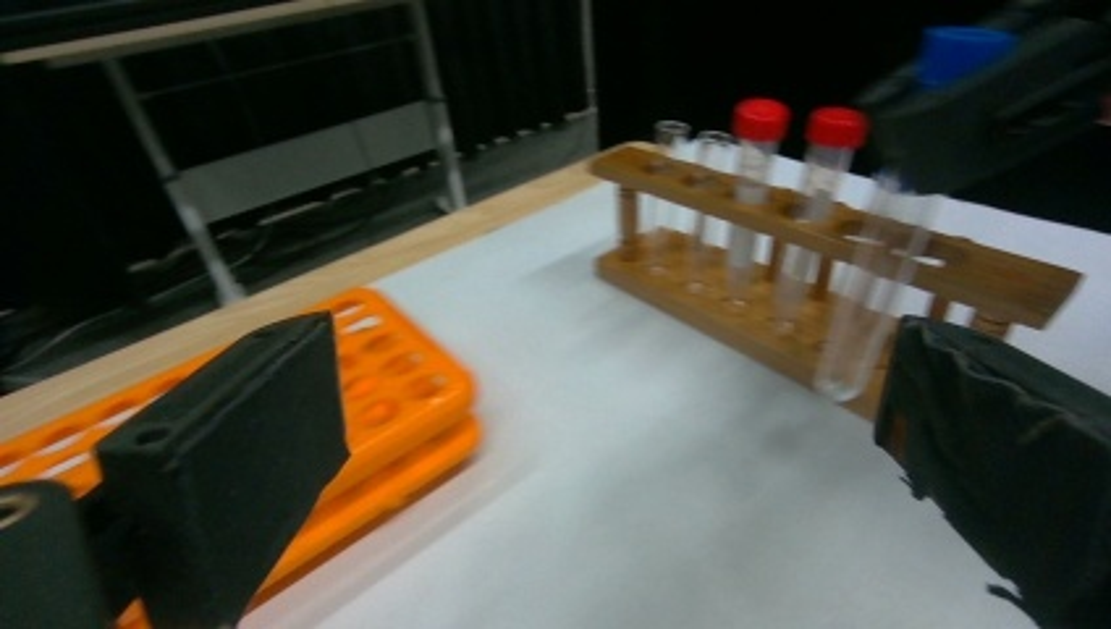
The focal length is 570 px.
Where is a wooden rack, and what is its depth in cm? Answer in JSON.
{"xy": [1015, 289], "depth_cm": 20.7}
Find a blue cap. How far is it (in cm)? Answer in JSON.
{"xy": [962, 48], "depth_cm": 13.4}
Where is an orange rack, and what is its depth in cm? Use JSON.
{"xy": [415, 431], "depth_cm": 23.9}
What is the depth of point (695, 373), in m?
0.31
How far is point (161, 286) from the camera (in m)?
1.76
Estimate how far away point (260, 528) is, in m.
0.07
